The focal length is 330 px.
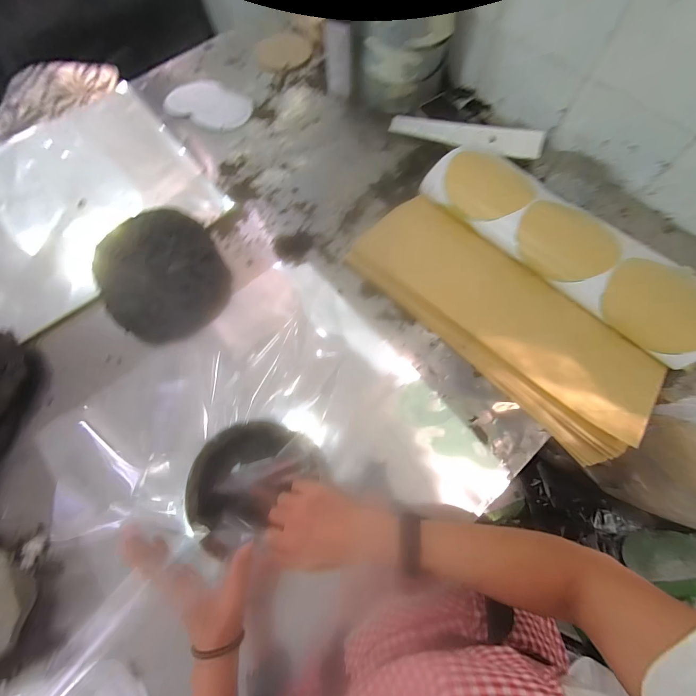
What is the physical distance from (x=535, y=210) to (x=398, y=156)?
0.300 meters

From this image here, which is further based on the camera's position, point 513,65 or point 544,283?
point 513,65

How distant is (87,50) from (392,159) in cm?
147.9

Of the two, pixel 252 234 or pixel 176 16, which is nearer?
pixel 252 234

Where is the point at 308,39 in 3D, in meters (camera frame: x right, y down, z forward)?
(-0.097, -0.765, 0.813)

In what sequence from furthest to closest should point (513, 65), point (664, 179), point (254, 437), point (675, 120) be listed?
point (513, 65) > point (664, 179) > point (675, 120) > point (254, 437)

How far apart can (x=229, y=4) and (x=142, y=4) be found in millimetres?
430

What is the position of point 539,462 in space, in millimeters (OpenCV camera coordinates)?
(491, 295, 845)

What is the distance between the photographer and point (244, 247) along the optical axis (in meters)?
0.594

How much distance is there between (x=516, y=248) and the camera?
54.3 cm

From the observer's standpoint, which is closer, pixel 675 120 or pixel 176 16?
pixel 675 120

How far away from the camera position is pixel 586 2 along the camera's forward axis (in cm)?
51.7

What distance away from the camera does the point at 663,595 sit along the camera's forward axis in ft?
0.780

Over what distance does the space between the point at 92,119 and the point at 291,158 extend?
0.465 m

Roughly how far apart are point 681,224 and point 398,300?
543 mm

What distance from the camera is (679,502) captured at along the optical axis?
58.3cm

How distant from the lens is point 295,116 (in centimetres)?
73.6

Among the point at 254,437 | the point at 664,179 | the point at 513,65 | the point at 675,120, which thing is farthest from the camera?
the point at 513,65

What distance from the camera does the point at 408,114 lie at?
0.709 m

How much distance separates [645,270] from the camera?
55.3cm

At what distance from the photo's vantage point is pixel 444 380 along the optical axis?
49.7 cm

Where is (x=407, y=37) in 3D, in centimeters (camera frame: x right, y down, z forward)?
(10.9, -56.4, 59.7)

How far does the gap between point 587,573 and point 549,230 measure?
0.466 metres
